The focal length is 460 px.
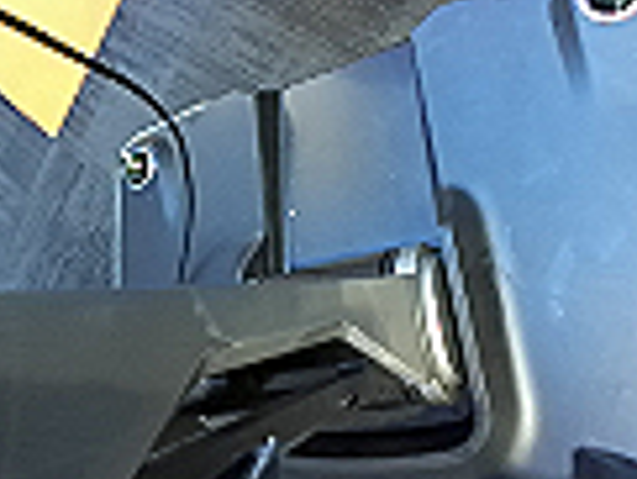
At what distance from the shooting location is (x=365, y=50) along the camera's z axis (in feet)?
2.51

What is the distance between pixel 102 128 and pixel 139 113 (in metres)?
0.10

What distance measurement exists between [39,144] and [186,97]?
0.44 metres

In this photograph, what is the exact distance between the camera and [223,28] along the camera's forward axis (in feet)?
2.95

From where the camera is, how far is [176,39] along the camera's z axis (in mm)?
946

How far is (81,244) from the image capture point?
3.414 ft

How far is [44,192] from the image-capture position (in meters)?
1.10

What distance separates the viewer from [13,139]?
3.789 feet

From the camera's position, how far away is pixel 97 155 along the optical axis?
3.387 feet

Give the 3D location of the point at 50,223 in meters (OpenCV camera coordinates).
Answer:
(-0.606, -0.036, 1.084)

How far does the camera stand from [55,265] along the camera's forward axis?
3.492 feet

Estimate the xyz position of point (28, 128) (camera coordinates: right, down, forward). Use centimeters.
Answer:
(-68.3, -26.2, 113.8)

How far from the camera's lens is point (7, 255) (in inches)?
44.10

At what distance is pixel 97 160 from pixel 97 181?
0.149 feet

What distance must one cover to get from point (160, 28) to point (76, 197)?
41.1 cm

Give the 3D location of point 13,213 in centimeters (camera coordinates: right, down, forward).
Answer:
(-71.5, -6.2, 113.0)
